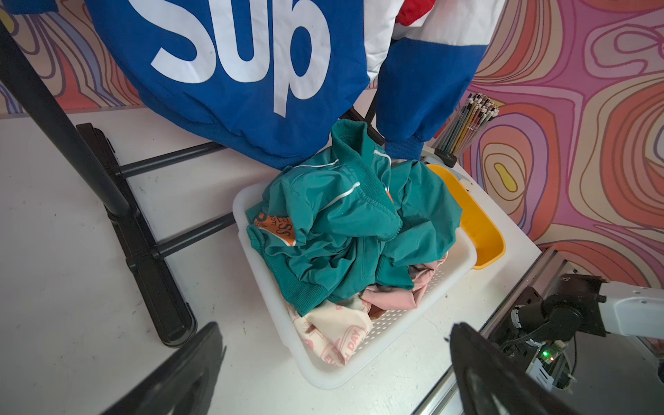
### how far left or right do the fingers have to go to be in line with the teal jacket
Right by 1.9 centimeters.

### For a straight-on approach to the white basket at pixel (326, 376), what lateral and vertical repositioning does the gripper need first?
Left by 0.7 centimeters and down by 17.1 centimeters.

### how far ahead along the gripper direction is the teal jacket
Approximately 17.7 centimeters.

